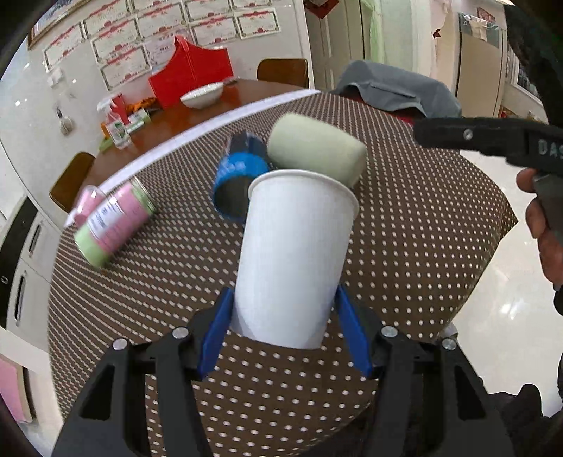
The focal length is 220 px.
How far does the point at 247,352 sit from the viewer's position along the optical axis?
0.160 meters

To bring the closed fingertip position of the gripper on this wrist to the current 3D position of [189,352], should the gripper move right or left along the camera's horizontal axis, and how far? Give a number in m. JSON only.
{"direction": "left", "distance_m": 0.034}

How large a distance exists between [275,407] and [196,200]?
0.270 metres

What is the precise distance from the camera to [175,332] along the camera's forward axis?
0.072 m

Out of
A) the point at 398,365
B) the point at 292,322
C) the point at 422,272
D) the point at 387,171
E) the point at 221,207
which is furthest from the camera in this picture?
the point at 387,171

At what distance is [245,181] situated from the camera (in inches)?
8.31

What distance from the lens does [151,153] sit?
17.76 inches

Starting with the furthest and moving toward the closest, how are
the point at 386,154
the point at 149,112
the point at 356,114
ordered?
the point at 149,112 > the point at 356,114 > the point at 386,154

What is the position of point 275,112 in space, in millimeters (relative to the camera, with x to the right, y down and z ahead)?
(-18, -292, 454)

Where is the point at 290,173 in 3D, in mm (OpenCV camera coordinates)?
(4, -32, 109)

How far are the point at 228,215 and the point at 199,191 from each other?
99mm

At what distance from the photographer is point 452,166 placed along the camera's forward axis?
265 mm

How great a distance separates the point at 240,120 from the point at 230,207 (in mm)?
336

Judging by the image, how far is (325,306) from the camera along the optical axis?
0.101 m

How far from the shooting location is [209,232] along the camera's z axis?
0.248m

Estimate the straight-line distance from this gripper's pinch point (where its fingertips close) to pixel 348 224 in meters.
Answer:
0.056

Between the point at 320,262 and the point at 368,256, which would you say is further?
the point at 368,256

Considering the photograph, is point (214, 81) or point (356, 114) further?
point (214, 81)

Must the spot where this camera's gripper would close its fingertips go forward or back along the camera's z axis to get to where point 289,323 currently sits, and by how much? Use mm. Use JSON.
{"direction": "back", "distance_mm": 39}

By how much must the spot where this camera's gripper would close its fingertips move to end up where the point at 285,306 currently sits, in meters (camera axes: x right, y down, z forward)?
(0.001, -0.003, -0.037)

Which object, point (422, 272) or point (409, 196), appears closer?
point (422, 272)

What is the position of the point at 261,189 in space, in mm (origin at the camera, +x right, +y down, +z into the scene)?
(-12, -25, 117)

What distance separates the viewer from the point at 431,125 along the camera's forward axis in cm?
8.8

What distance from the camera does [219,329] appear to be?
85 mm

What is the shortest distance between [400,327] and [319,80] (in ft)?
8.752

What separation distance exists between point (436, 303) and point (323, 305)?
0.446 feet

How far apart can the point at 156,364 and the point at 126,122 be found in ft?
3.950
